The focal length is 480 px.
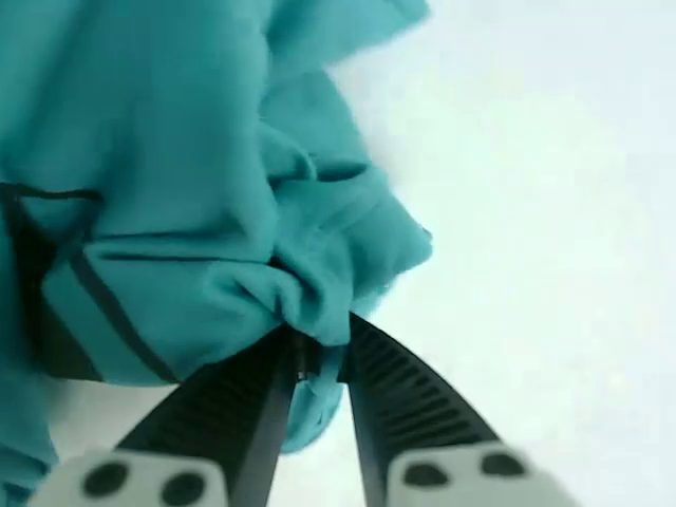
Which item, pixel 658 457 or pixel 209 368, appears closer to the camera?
pixel 209 368

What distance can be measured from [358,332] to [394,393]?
0.028 m

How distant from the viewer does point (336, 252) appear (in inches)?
5.43

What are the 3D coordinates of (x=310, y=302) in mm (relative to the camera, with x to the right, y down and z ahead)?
(-6, 15, 127)

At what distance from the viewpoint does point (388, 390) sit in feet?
0.327

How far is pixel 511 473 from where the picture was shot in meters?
0.074

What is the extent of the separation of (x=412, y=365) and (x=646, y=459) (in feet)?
0.438

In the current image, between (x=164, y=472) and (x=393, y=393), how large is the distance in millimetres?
46

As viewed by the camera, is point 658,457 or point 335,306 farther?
point 658,457

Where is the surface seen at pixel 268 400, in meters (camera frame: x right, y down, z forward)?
(-0.013, 0.031, 0.097)

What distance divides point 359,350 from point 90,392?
0.100 metres

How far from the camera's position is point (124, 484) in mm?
70

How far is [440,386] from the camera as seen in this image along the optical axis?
0.100 m

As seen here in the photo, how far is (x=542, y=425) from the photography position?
0.176 meters

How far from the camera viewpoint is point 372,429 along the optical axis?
0.089 meters

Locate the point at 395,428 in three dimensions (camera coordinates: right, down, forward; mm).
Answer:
(12, 33, 89)

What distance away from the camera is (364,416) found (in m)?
0.094

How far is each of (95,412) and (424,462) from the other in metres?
0.129

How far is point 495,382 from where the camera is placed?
173mm

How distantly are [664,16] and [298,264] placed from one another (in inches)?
5.87
